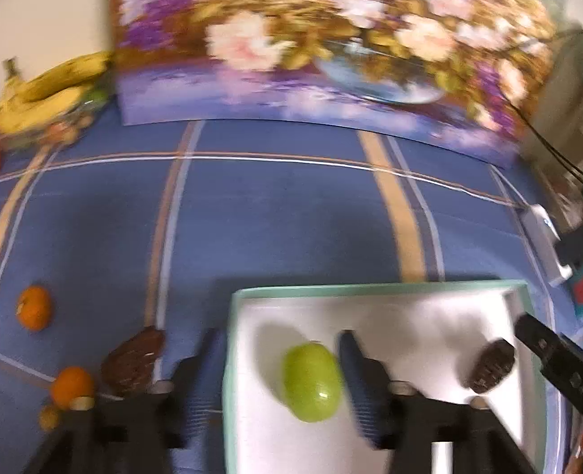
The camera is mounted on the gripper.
**Question:** Which is farther out, the spot at pixel (102, 332) or the spot at pixel (112, 441)?
**Answer:** The spot at pixel (102, 332).

**Question:** Which is farther out, the spot at pixel (334, 139) or the spot at pixel (418, 311)?
**Answer:** The spot at pixel (334, 139).

**Question:** Which is farther out, the spot at pixel (421, 193) or the spot at pixel (135, 193)?
**Answer:** The spot at pixel (421, 193).

**Question:** Please report the distance between the lens and the spot at pixel (253, 279).
**Answer:** 20.1 centimeters.

**Question:** Q: distance between the spot at pixel (334, 139) and the spot at pixel (135, 193)?
**Answer:** 22.0 centimeters.

